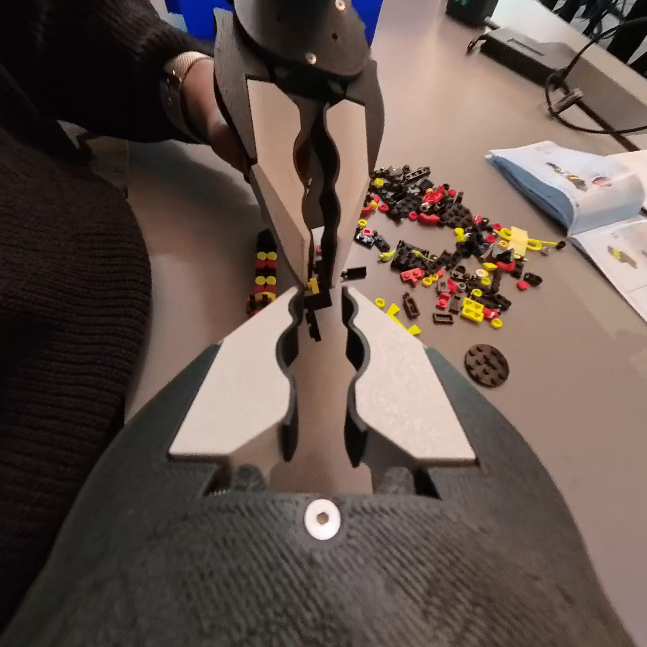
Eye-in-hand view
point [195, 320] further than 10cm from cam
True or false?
true
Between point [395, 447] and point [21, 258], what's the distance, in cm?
As the crow flies, point [395, 447] to point [21, 258] is 22.1cm.
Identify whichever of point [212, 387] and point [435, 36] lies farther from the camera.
Of point [212, 387] and point [435, 36], the camera is farther from point [435, 36].
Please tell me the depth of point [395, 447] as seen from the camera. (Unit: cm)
The distance from the camera to point [395, 447] is 6.6cm.
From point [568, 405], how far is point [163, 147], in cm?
Measured point to point, point [568, 405] and point [163, 147] are 42.9cm apart.
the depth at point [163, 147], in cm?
The camera sees point [163, 147] at a depth of 30.4cm.
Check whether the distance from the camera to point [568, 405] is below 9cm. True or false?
false
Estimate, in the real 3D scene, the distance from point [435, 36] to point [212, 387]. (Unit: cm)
The straight-line distance between point [435, 36] and point [212, 387] is 66.7cm.
